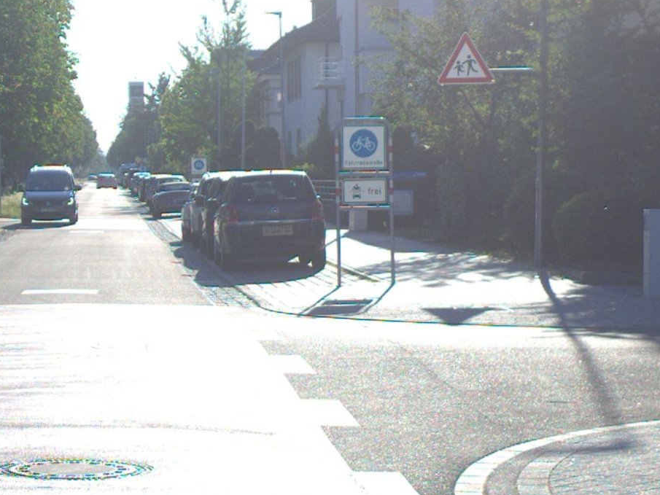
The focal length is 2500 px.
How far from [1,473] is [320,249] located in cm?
2780

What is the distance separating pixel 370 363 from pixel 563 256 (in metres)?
16.8

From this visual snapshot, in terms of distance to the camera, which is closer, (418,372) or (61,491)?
(61,491)

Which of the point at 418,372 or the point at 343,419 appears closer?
the point at 343,419

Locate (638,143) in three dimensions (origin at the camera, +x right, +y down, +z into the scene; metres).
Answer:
(4.16, -1.39, 33.96)

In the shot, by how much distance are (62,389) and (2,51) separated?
53266 mm

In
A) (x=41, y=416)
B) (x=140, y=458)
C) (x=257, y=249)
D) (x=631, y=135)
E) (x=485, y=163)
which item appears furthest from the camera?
(x=485, y=163)

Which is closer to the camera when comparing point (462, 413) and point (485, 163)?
point (462, 413)

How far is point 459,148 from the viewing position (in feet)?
163

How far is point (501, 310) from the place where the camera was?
1098 inches

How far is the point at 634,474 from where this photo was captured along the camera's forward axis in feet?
43.7

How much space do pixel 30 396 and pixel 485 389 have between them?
337 cm

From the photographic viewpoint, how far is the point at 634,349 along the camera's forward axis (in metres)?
21.3

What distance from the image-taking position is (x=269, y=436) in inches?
595

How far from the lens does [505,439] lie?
596 inches

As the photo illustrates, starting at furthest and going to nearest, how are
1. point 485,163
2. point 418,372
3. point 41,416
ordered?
1. point 485,163
2. point 418,372
3. point 41,416

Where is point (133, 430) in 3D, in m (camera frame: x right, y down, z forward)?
(-1.19, 1.10, 15.10)

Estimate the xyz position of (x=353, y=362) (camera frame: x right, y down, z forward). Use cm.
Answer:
(18, 90, 1975)

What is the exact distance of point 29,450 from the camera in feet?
46.2

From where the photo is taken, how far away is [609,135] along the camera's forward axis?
33.9 metres

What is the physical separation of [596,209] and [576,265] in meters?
1.23

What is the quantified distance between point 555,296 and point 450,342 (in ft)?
28.7

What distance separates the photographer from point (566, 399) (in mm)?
17652
